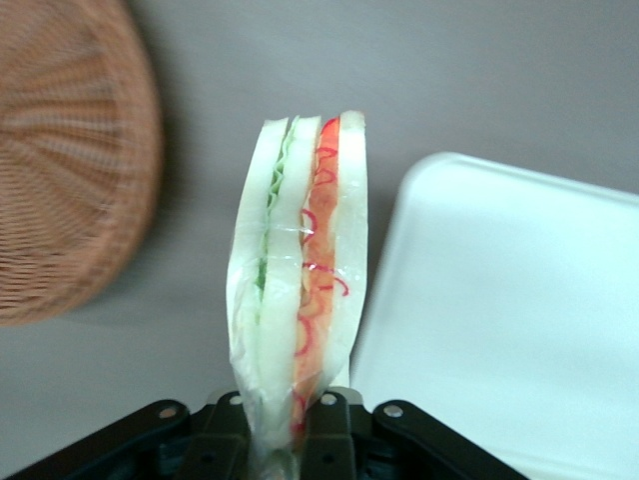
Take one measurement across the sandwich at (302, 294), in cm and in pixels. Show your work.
True span ≈ 4.7 cm
Edges: (225, 291), (363, 297)
Span in the image = √((363 - 225)² + (297 - 291)²) = 138 px
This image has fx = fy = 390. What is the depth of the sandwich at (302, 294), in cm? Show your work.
Depth = focal length × true span / span in the image = 390 × 4.7 / 138 = 13.3 cm
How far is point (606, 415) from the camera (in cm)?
33.6
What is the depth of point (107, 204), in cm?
29.0
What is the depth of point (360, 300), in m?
0.14
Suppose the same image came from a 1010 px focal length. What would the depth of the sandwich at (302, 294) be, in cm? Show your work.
Depth = focal length × true span / span in the image = 1010 × 4.7 / 138 = 34.4 cm
